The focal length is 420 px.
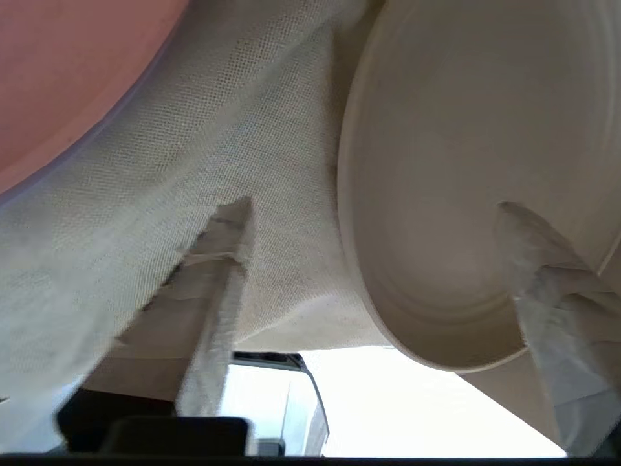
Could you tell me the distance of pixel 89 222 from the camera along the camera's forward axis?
10.5 centimetres

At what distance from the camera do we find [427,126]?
0.498 ft

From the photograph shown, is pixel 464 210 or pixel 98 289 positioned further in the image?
pixel 464 210

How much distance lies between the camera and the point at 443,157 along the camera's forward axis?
16.1 centimetres

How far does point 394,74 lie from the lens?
0.138m

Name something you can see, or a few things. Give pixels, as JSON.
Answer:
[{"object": "pink plate", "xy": [18, 83]}]

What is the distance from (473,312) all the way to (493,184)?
2.42 inches

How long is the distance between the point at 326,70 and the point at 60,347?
108mm

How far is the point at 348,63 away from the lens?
0.123m

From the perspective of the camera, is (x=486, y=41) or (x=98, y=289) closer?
(x=98, y=289)

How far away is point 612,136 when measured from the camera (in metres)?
0.196

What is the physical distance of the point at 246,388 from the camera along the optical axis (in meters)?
0.467

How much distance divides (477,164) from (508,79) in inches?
1.35

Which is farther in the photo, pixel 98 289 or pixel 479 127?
pixel 479 127

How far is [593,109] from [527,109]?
1.72 inches

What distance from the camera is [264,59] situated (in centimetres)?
10.7

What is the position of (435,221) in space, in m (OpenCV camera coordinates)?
(0.052, -0.005, 0.173)

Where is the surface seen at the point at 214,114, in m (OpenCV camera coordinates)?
(-0.024, -0.030, 0.107)
